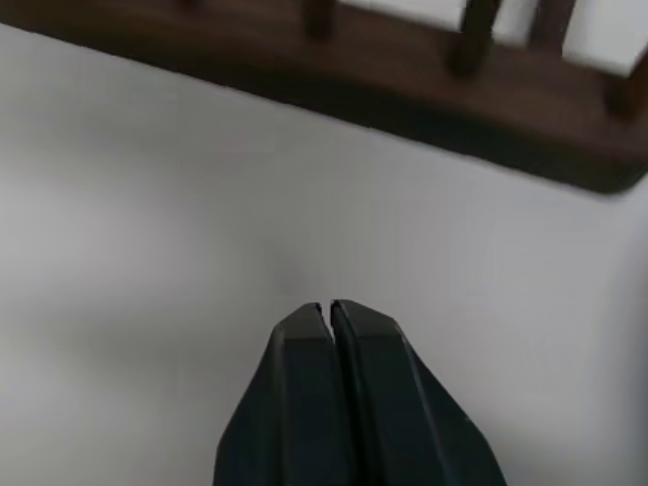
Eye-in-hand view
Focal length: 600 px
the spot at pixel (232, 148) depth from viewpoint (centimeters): 15.2
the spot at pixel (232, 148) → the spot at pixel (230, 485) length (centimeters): 10.4
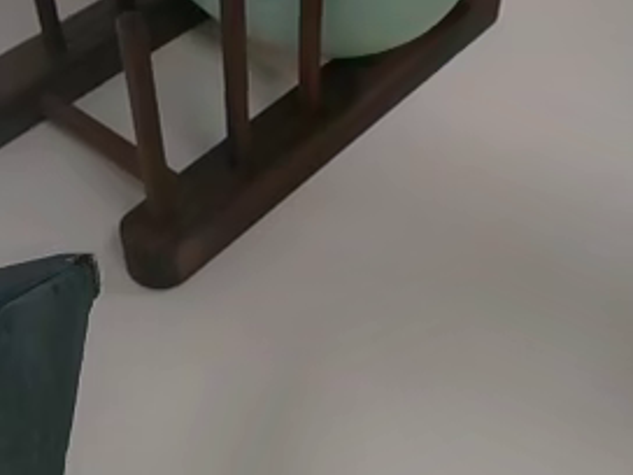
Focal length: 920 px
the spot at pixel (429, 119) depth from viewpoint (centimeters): 33.2
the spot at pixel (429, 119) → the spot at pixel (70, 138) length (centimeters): 12.7
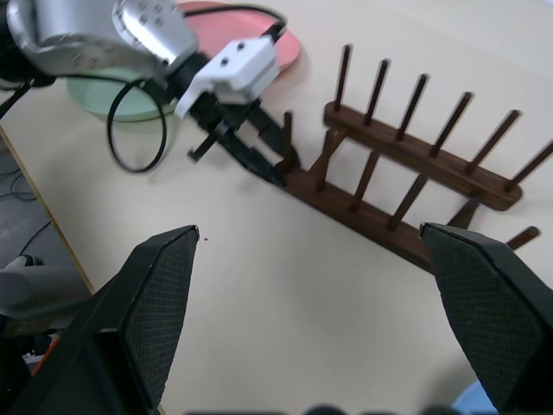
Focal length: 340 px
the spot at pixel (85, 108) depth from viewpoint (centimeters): 39.0
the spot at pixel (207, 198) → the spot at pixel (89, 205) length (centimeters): 12.1
